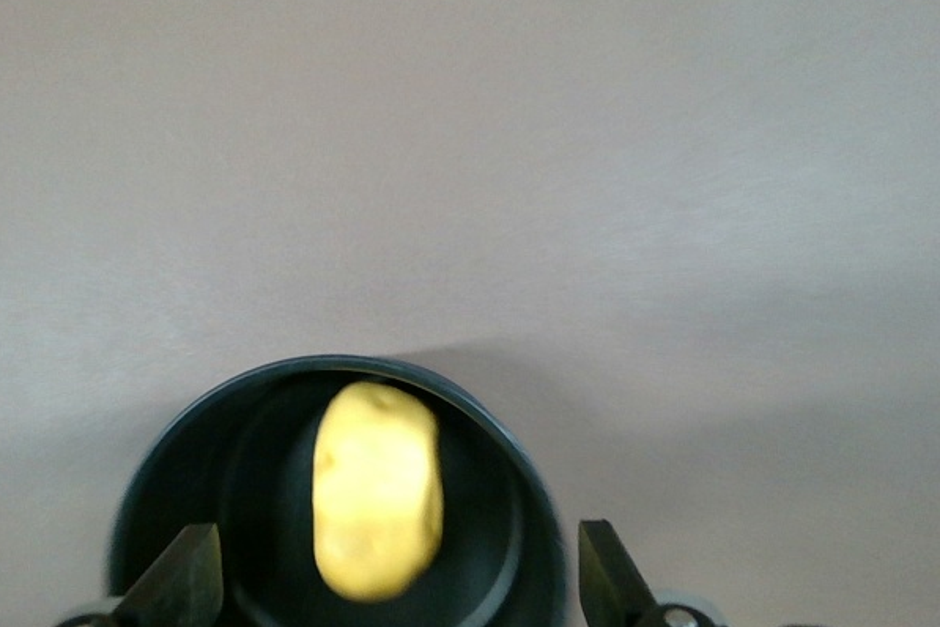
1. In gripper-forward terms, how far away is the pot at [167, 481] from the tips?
8.9 cm
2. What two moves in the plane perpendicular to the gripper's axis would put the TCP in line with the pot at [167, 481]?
left: 10.2 cm, down: 2.2 cm
